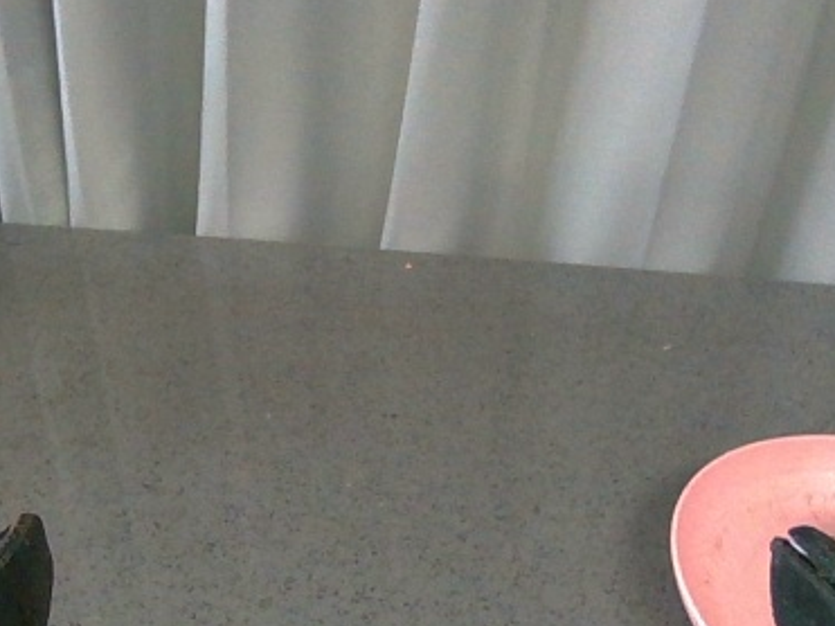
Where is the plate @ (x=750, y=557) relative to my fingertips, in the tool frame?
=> 20.0 cm to the right, then 22.7 cm down, then 25.0 cm forward
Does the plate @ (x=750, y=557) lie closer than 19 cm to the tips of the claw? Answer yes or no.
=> no
